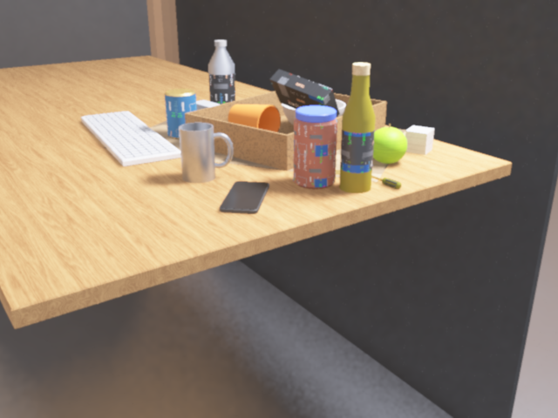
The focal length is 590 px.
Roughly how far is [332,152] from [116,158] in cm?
48.9

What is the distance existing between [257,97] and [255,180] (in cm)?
44.3

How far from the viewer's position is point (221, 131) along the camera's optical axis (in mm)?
1291

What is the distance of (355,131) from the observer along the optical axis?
104.2 cm

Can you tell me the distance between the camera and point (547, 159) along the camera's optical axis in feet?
4.450

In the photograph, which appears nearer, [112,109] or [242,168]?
[242,168]

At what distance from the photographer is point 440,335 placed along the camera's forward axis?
1775 millimetres

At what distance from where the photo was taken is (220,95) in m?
1.562

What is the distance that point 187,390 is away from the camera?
76.03 inches

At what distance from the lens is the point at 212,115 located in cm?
141.5

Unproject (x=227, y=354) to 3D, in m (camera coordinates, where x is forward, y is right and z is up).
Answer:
(2.106, -0.186, -0.523)

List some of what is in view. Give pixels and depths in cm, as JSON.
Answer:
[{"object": "bottle", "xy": [221, 75], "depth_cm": 154.2}, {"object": "jar", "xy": [315, 146], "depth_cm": 106.9}, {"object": "mug", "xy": [200, 151], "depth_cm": 111.7}, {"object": "can", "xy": [178, 109], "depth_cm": 138.8}]

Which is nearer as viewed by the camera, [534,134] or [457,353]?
[534,134]

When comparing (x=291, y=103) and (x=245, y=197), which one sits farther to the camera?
(x=291, y=103)

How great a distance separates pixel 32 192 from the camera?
1.093 meters

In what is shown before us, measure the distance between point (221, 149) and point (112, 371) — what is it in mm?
1089

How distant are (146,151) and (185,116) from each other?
135mm

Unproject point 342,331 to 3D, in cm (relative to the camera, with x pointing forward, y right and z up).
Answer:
(220.2, 23.7, -45.9)
